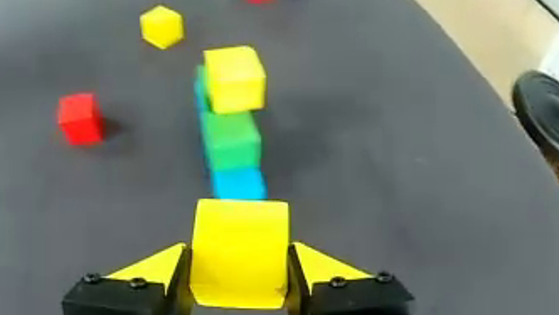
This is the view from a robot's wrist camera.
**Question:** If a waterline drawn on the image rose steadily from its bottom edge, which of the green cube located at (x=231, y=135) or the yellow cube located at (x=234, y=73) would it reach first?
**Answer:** the green cube

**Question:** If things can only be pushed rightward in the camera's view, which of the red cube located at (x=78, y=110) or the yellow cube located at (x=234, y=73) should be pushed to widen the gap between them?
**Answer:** the yellow cube

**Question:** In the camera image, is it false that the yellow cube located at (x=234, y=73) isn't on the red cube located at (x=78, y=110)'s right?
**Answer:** yes

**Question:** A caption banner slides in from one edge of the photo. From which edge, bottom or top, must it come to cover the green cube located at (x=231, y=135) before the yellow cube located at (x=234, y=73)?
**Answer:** bottom

